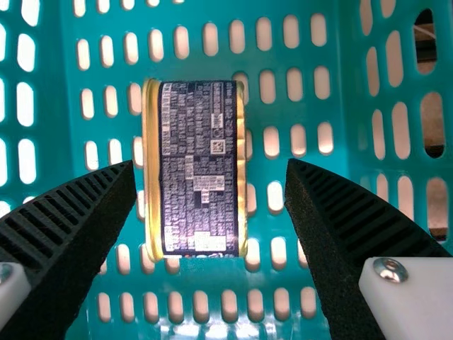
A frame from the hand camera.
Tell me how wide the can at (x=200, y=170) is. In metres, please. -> 0.050
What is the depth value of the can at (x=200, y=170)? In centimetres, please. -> 13.7
